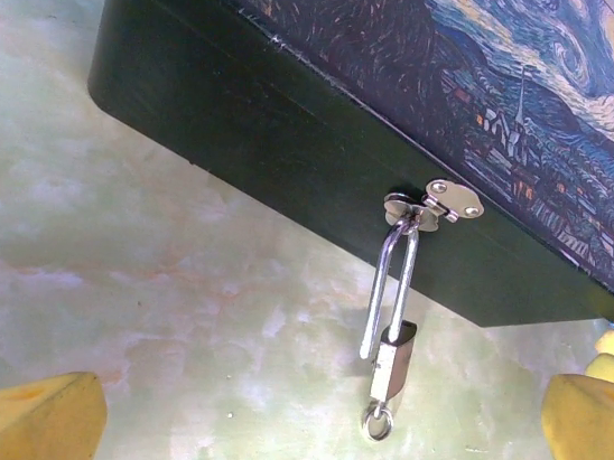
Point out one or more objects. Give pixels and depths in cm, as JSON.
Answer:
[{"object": "small brass padlock", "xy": [393, 357], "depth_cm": 18.5}, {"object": "painted tin box", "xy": [328, 109], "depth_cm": 12.8}, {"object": "key", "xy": [380, 420], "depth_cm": 20.1}]

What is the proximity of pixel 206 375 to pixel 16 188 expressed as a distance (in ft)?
0.304

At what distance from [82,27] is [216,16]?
94mm

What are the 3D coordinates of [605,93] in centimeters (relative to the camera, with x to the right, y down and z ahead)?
(14.6, -6.7, 21.0)

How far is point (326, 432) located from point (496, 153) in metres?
0.131

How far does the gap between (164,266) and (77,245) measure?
0.099ft

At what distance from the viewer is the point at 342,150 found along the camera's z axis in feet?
0.472

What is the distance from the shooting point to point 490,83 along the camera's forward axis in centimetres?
15.9

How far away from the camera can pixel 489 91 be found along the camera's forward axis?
15.8 centimetres

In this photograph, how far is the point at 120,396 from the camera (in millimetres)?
150

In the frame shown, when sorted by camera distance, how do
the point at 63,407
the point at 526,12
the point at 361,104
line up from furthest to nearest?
the point at 526,12 > the point at 361,104 > the point at 63,407

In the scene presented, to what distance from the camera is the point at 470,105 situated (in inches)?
5.86

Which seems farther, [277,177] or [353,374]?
[353,374]

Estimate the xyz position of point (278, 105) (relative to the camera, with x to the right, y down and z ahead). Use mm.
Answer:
(-9, -38, 133)

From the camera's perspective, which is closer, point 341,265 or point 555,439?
point 555,439

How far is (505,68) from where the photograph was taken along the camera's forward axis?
0.168 meters

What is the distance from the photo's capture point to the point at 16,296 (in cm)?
14.1

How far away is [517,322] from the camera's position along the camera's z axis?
0.747ft
